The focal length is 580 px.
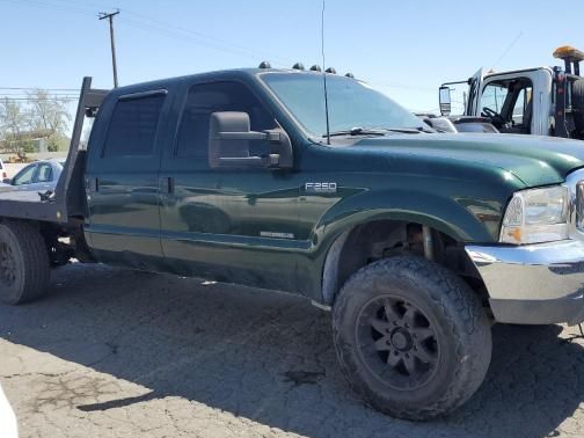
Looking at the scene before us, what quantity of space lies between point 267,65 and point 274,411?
241cm

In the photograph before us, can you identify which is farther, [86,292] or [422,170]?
[86,292]

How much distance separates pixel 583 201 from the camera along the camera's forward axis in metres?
2.95

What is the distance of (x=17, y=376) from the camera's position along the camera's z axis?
158 inches

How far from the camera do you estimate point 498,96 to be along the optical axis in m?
9.18

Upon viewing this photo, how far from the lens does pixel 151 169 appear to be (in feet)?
14.5

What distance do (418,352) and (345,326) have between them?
0.44 meters

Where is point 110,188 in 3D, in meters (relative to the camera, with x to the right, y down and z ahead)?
(-1.47, -0.25, 4.74)

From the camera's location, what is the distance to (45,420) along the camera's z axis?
3383 mm

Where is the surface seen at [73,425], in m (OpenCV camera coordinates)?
(-1.23, 1.16, 3.30)

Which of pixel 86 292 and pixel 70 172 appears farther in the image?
pixel 86 292

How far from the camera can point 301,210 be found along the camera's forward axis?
3.55 metres

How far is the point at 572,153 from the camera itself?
3.15 meters

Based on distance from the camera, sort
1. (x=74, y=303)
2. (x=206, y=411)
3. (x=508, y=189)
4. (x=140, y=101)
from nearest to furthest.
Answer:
1. (x=508, y=189)
2. (x=206, y=411)
3. (x=140, y=101)
4. (x=74, y=303)

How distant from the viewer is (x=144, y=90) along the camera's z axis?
4707 millimetres

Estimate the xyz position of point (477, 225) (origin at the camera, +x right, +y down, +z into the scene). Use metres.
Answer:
(0.92, 0.03, 2.87)

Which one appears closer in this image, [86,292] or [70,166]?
[70,166]

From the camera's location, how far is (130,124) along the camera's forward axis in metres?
4.75

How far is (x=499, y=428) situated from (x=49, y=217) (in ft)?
13.3

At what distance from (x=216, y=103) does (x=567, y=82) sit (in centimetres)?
656

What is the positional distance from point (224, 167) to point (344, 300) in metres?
1.19

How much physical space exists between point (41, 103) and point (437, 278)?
85731 mm

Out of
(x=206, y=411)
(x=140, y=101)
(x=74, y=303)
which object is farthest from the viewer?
(x=74, y=303)
